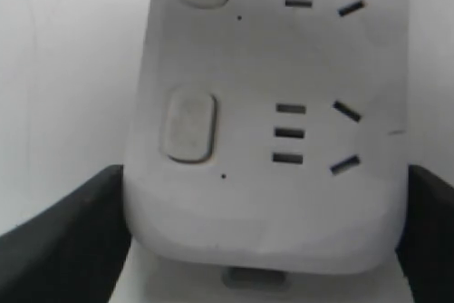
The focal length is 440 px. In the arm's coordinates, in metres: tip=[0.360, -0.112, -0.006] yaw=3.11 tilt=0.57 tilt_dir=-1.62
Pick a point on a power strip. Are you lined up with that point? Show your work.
Power strip: pixel (264, 208)
Going straight down, the gripper lands at: (268, 215)
Offset right in the image ≈ -0.001 m
Offset up in the image ≈ 0.003 m
Image right, in the arm's axes = (cos(yaw), sin(yaw)) = (cos(3.11), sin(3.11)) = (-1.000, 0.032)
Image up, in the arm's axes = (-sin(yaw), cos(yaw)) = (-0.032, -1.000)
Move = offset right × image right + offset up × image up = -0.001 × (-1.000, 0.032) + 0.003 × (-0.032, -1.000) = (0.001, -0.003) m
Goal = tip + move = (0.360, -0.112) + (0.001, -0.003) = (0.361, -0.115) m
Length of the move = √(0.001² + (-0.003)²) = 0.003 m
Lined up (within 0.02 m)? 0.003 < 0.02, so yes
